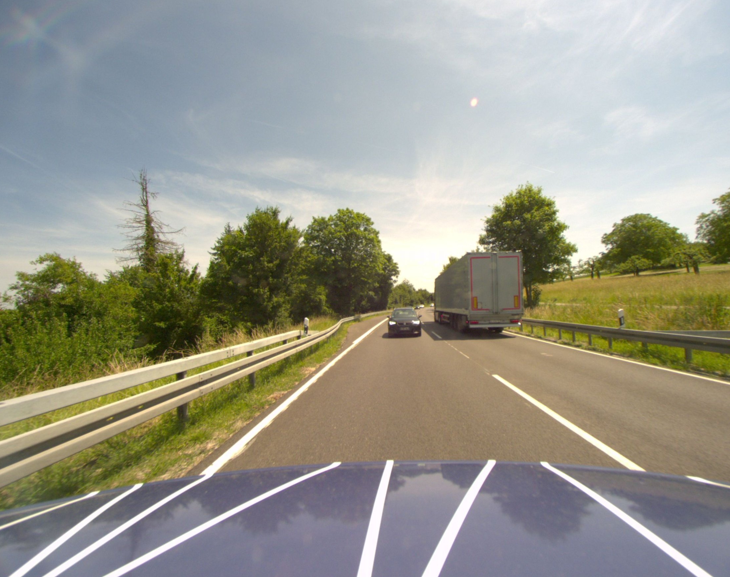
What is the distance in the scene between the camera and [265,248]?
18196mm

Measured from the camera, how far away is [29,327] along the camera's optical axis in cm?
1162

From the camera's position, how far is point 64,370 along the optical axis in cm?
1042

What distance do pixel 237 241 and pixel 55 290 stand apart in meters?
7.79

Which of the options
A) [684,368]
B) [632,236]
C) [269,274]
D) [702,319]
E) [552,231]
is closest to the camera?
[684,368]

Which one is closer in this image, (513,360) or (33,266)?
(513,360)

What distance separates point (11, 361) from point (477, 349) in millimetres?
14783

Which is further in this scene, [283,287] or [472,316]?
[283,287]

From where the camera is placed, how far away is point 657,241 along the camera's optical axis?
51.9 metres

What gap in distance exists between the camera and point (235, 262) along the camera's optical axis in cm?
1671

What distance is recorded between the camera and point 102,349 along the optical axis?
12880 mm

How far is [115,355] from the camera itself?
12.4m

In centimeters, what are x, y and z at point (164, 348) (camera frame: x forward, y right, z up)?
(2026, -1270, -388)

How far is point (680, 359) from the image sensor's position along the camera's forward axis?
269 inches

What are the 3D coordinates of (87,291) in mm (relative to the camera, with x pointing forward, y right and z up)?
(13511, -11367, -164)

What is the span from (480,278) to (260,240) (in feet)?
39.6

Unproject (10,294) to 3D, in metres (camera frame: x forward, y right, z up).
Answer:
(13.58, -14.28, -0.31)

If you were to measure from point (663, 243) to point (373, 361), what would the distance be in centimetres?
6984

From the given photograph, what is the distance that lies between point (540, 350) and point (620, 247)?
63.9 m

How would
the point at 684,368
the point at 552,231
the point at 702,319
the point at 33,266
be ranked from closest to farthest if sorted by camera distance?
the point at 684,368 → the point at 702,319 → the point at 33,266 → the point at 552,231

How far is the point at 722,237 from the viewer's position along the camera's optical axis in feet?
124

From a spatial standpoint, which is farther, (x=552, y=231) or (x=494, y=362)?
(x=552, y=231)

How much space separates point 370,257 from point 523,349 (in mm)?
31036
